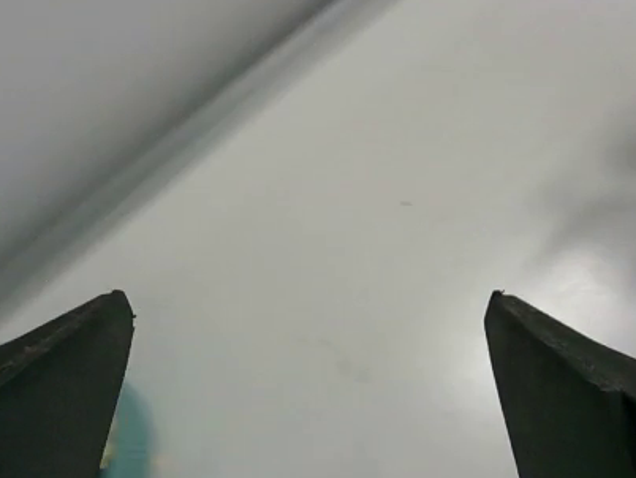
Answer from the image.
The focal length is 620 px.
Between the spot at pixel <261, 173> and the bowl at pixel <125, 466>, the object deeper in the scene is the spot at pixel <261, 173>.
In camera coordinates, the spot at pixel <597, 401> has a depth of 9cm.
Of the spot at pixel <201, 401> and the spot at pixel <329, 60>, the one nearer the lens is the spot at pixel <201, 401>.
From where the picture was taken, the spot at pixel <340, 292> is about 48cm away.
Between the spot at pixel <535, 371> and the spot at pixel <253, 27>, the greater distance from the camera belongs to the spot at pixel <253, 27>.
